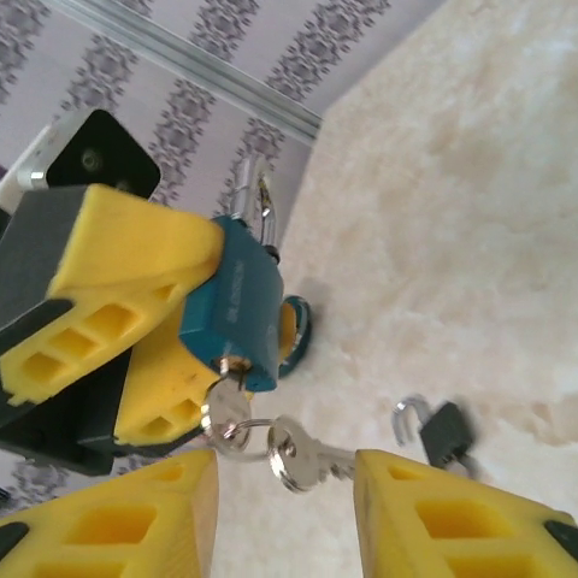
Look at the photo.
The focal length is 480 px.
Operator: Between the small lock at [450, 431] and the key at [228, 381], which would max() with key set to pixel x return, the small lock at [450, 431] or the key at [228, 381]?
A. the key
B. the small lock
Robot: B.
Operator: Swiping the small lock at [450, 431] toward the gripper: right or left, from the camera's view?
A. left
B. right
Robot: A.
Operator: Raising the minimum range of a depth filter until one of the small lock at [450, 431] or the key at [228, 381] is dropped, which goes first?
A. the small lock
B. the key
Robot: B.
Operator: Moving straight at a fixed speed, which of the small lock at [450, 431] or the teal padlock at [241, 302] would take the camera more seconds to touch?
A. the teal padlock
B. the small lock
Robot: B.
